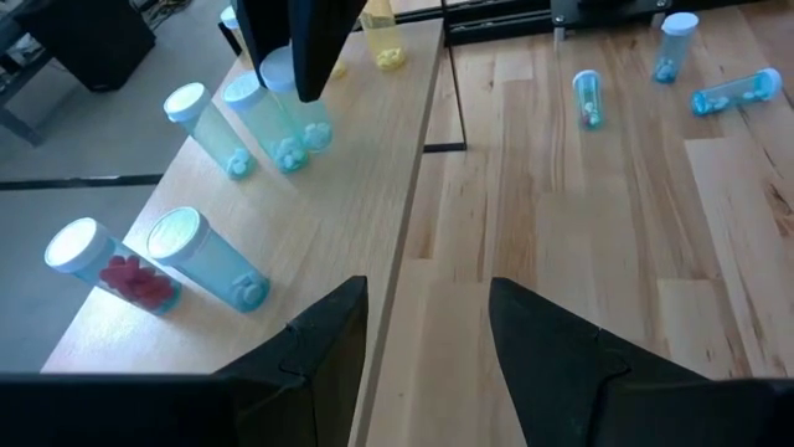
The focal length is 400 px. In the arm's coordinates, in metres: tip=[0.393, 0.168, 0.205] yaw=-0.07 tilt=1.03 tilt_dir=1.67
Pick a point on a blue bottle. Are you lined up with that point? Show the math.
Blue bottle: at (753, 88)
Where the gripper would land if lowered vertically: (504, 438)
Error right in the image ≈ 0.270 m
Error up in the image ≈ 0.271 m
Image right, in the arm's axes = (cos(yaw), sin(yaw)) = (cos(-0.07), sin(-0.07)) = (0.998, -0.070)
Image up, in the arm's axes = (-sin(yaw), cos(yaw)) = (0.070, 0.998)
Move = error right × image right + error up × image up = 0.270 × (0.998, -0.070) + 0.271 × (0.070, 0.998) = (0.288, 0.252) m
New position = tip + move = (0.393, 0.168) + (0.288, 0.252) = (0.681, 0.420) m
Distance to move = √(0.288² + 0.252²) = 0.383 m
Lined up (within 0.02 m)? 0.383 ≥ 0.02, so no
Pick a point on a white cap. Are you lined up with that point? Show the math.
White cap: at (180, 231)
Where the gripper would land if lowered vertically: (504, 438)
Error right in the image ≈ -0.107 m
Error up in the image ≈ 0.048 m
Image right, in the arm's axes = (cos(yaw), sin(yaw)) = (cos(-0.07), sin(-0.07)) = (0.998, -0.070)
Image up, in the arm's axes = (-sin(yaw), cos(yaw)) = (0.070, 0.998)
Move = error right × image right + error up × image up = -0.107 × (0.998, -0.070) + 0.048 × (0.070, 0.998) = (-0.103, 0.055) m
New position = tip + move = (0.393, 0.168) + (-0.103, 0.055) = (0.290, 0.223) m
Distance to move = √((-0.103)² + 0.055²) = 0.117 m
Lined up (within 0.02 m)? 0.117 ≥ 0.02, so no
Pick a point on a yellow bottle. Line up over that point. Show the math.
Yellow bottle: at (385, 39)
Where the gripper would land if lowered vertically: (504, 438)
Error right in the image ≈ -0.032 m
Error up in the image ≈ 0.228 m
Image right, in the arm's axes = (cos(yaw), sin(yaw)) = (cos(-0.07), sin(-0.07)) = (0.998, -0.070)
Image up, in the arm's axes = (-sin(yaw), cos(yaw)) = (0.070, 0.998)
Move = error right × image right + error up × image up = -0.032 × (0.998, -0.070) + 0.228 × (0.070, 0.998) = (-0.016, 0.230) m
New position = tip + move = (0.393, 0.168) + (-0.016, 0.230) = (0.377, 0.398) m
Distance to move = √((-0.016)² + 0.230²) = 0.231 m
Lined up to begin with (within 0.02 m)? 0.231 ≥ 0.02, so no
